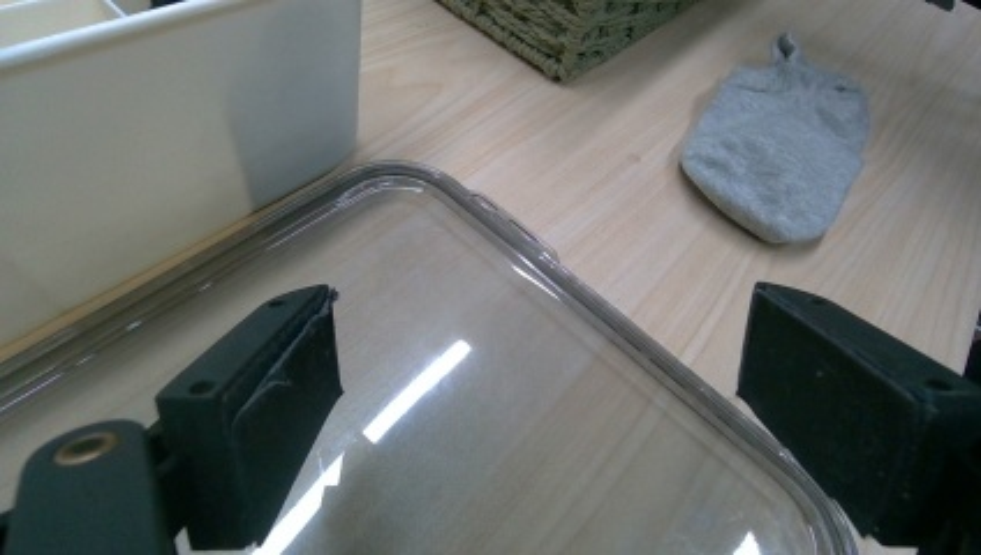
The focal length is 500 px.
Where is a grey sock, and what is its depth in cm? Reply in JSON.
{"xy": [780, 144], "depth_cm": 24.0}
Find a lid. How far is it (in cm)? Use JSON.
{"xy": [510, 232], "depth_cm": 18.5}
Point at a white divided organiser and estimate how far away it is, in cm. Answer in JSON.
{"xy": [149, 149], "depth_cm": 12.1}
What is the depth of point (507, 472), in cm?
13.8
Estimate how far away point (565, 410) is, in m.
0.151
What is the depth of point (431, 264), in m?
0.172
